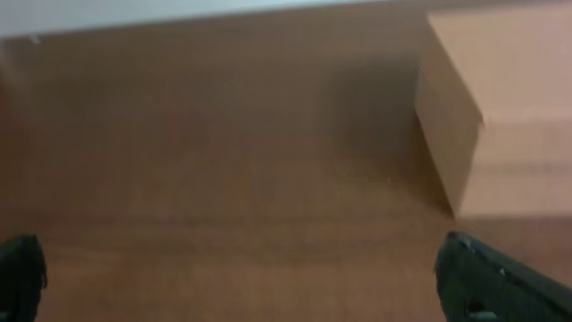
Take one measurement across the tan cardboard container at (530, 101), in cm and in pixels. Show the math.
True span ≈ 16.2 cm
Opposite edges: (528, 7), (531, 214)
Apparent span = √((531 − 528)² + (214 − 7)²) = 207 px
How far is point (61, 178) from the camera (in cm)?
40.7
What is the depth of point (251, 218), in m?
0.331
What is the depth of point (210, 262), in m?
0.306
